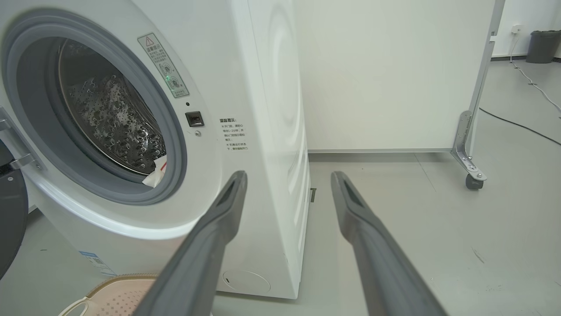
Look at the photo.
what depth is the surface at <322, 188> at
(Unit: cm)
Roughly 90.9 centimeters.

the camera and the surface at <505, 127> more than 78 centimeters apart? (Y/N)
Y

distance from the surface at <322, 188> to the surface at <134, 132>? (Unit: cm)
72.0 centimeters

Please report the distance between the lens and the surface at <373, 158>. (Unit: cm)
It's 103.5 centimeters away.

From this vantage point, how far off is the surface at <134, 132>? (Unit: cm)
Approximately 70.5 centimeters.

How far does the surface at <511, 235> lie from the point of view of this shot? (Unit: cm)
It's about 60.0 centimeters away.

